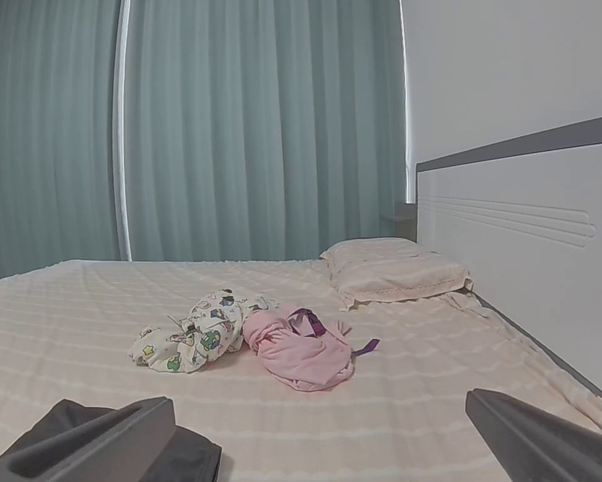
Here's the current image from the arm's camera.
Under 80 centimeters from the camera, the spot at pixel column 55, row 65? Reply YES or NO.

NO

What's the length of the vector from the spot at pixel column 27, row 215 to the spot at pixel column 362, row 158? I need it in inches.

around 99 inches

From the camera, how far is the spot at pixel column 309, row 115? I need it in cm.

around 180 centimeters

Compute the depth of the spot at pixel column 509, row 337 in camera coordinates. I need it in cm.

around 63 centimeters

